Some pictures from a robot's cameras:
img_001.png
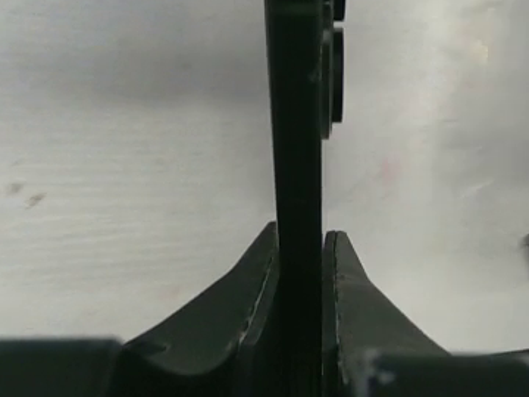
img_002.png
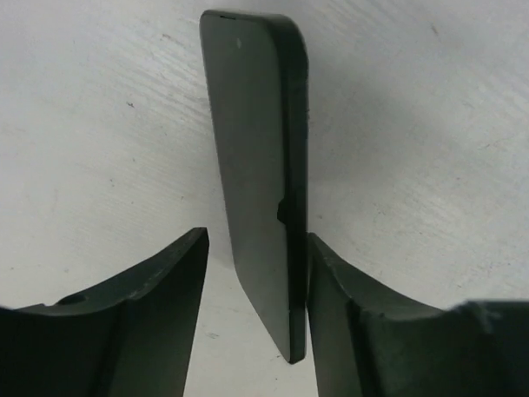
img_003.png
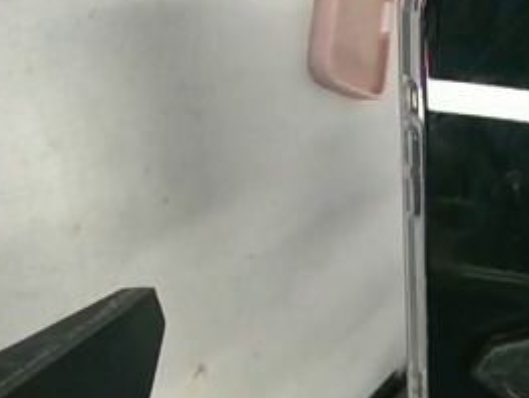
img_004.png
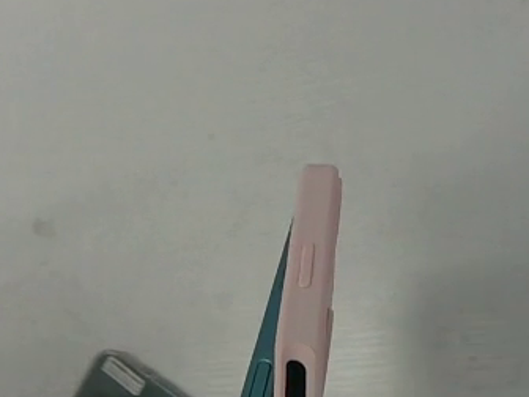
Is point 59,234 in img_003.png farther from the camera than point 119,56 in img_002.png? yes
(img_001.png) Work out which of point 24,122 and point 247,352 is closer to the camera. point 247,352
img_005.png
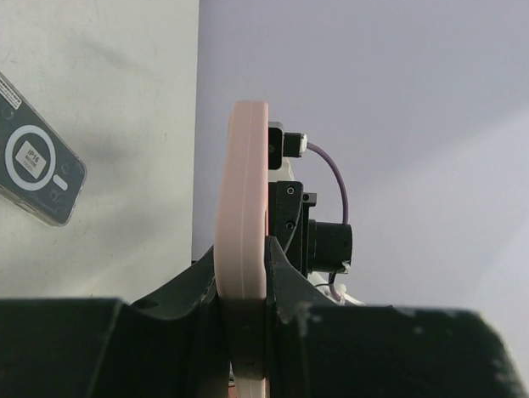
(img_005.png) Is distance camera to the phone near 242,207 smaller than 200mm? yes
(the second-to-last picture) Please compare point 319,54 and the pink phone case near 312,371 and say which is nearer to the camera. the pink phone case near 312,371
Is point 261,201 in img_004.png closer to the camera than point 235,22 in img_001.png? no
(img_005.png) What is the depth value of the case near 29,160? approximately 281mm
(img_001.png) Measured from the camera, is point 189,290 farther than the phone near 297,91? yes
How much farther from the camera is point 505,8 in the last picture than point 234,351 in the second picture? 499mm
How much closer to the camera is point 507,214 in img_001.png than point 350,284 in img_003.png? 228mm
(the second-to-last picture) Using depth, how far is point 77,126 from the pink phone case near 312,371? approximately 330mm
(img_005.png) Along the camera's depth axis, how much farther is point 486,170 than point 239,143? approximately 708mm
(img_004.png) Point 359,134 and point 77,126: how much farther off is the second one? approximately 70mm
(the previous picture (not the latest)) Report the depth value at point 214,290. approximately 361mm
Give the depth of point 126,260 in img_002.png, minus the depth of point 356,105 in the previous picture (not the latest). -123mm
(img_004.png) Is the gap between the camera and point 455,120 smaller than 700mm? yes
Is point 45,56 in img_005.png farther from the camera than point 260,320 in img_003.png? no
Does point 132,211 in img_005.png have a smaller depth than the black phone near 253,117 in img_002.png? no
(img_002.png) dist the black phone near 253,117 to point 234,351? approximately 207mm
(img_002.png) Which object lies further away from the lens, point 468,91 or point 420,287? point 420,287
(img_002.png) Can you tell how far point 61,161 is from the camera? approximately 179mm
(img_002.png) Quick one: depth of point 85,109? approximately 163mm
